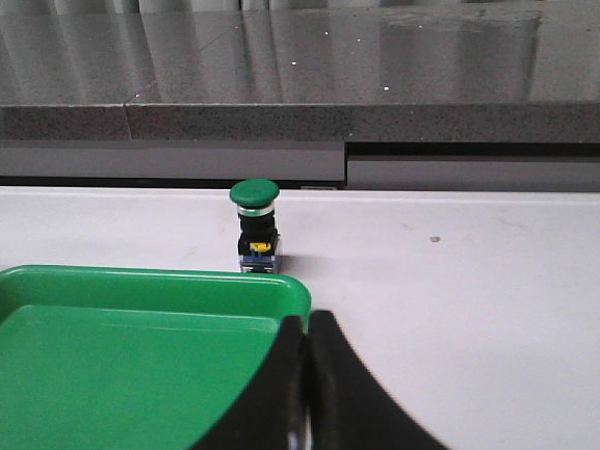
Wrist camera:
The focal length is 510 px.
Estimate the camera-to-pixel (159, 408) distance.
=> 31.6 centimetres
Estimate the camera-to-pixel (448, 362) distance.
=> 33.9 centimetres
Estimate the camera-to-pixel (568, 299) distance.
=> 38.6 centimetres
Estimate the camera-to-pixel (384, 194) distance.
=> 53.7 centimetres
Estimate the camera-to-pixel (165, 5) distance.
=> 100.8 centimetres
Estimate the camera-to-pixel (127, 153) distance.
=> 56.4 centimetres
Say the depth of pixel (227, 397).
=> 32.0 centimetres
